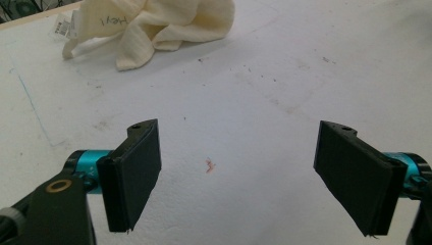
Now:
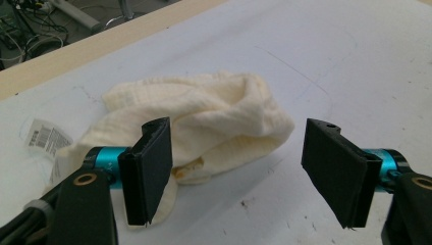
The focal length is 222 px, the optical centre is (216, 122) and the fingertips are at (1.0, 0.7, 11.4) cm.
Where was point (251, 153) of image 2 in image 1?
[208, 33]
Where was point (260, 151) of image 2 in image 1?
[215, 33]
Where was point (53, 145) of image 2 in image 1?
[71, 34]
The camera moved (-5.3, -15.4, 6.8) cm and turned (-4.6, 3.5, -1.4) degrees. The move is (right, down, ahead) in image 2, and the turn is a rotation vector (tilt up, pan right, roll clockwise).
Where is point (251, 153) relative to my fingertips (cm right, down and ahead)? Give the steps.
Match in image 1: (208, 33)
Lens distortion: small
With the camera's turn undone = (208, 33) rotated by (4.6, -3.5, 1.4) degrees = (196, 11)
Shift in y = 11 - 153 = -142 px
Pixels from centre = 11 - 122 = -111 px
Depth = (focal length * move down - pixels from centre * move ahead) / shift = (222 * (-15.4) - (-111) * 6.8) / (-142) = (-3418.8 - (-754.8)) / (-142) = -2664 / (-142) = 18.8 cm
Right of the camera = (x - centre x) * depth / focal length = (251 - 216) * 18.8 / 222 = 3.0 cm
Down from the camera = (y - centre y) * depth / focal length = (153 - 122) * 18.8 / 222 = 2.6 cm
From the fingertips = (right, down, depth) - fingertips = (3.0, 2.6, 18.8) - (1.0, 0.7, 11.4) = (2.0, 1.9, 7.4) cm
Is that point where the fingertips would close? no
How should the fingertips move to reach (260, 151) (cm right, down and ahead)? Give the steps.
Match in image 1: (215, 33)
Lens distortion: small
With the camera's turn undone = (215, 33) rotated by (4.6, -3.5, 1.4) degrees = (204, 11)
Shift in y = 11 - 151 = -140 px
Pixels from centre = 11 - 122 = -111 px
Depth = (focal length * move down - pixels from centre * move ahead) / shift = (222 * (-15.4) - (-111) * 6.8) / (-140) = (-3418.8 - (-754.8)) / (-140) = -2664 / (-140) = 19.0 cm
Right of the camera = (x - centre x) * depth / focal length = (260 - 216) * 19.0 / 222 = 3.8 cm
Down from the camera = (y - centre y) * depth / focal length = (151 - 122) * 19.0 / 222 = 2.5 cm
From the fingertips = (right, down, depth) - fingertips = (3.8, 2.5, 19.0) - (1.0, 0.7, 11.4) = (2.8, 1.8, 7.6) cm
Is that point where the fingertips would close? no
